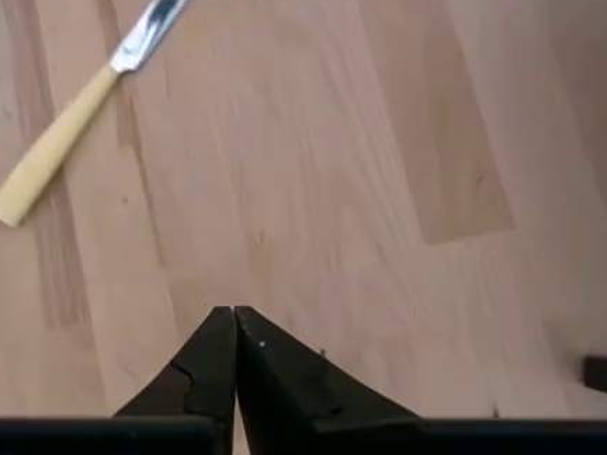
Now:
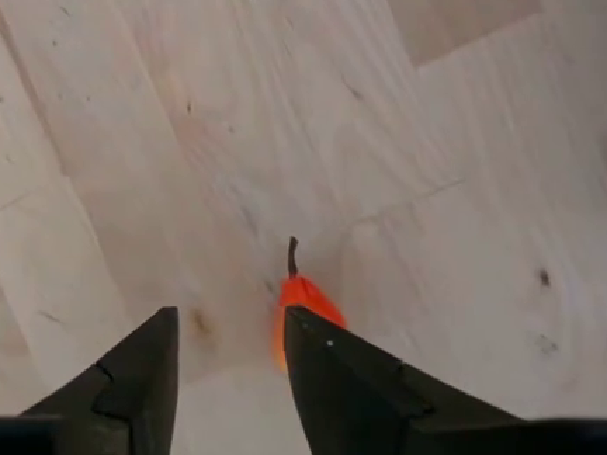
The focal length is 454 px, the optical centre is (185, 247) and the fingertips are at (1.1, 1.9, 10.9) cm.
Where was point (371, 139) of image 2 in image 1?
[386, 287]
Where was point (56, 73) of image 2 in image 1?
[170, 192]
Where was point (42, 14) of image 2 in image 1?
[170, 150]
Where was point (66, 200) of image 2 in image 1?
[157, 284]
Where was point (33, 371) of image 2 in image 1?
[103, 408]
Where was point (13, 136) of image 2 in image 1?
[128, 230]
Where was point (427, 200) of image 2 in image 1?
[420, 340]
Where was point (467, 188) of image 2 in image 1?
[448, 337]
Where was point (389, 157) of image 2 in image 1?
[397, 303]
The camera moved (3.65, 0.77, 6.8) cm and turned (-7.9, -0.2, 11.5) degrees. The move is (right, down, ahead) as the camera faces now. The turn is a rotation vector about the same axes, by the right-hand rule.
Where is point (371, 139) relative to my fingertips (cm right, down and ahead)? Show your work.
Same point in image 1: (386, 287)
Lens distortion: small
Corrected for the turn = (386, 287) rotated by (7.9, 0.2, -11.5) degrees = (386, 183)
Shift in y = 183 - 139 = 44 px
Pixels from centre = 183 - 247 = -64 px
Depth = (focal length × move down - pixels from centre × move ahead) / shift = (454 × 0.77 - (-64) × 6.8) / 44 = (349.58 - (-435.2)) / 44 = 784.78 / 44 = 17.8 cm
Right of the camera = (x - centre x) × depth / focal length = (371 - 185) × 17.8 / 454 = 7.3 cm
Down from the camera = (y - centre y) × depth / focal length = (139 - 247) × 17.8 / 454 = -4.2 cm
Offset = (right, down, depth) - fingertips = (7.3, -4.2, 17.8) - (1.1, 1.9, 10.9) = (6.2, -6.1, 6.9) cm
Would closing now pinch that exact spot? no
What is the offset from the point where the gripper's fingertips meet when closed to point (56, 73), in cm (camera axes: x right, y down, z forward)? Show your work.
Same point in image 1: (170, 192)
Lens distortion: small
Corrected for the turn = (170, 192) rotated by (7.9, 0.2, -11.5) degrees = (154, 132)
Shift in x = 154 - 56 = 98 px
Pixels from centre = 154 - 185 = -31 px
Depth = (focal length × move right - pixels from centre × move ahead) / shift = (454 × 3.65 - (-31) × 6.8) / 98 = (1657.1 - (-210.8)) / 98 = 1867.9 / 98 = 19.1 cm
Right of the camera = (x - centre x) × depth / focal length = (56 - 185) × 19.1 / 454 = -5.4 cm
Down from the camera = (y - centre y) × depth / focal length = (73 - 247) × 19.1 / 454 = -7.3 cm
Offset = (right, down, depth) - fingertips = (-5.4, -7.3, 19.1) - (1.1, 1.9, 10.9) = (-6.5, -9.2, 8.2) cm
Would closing now pinch that exact spot? no
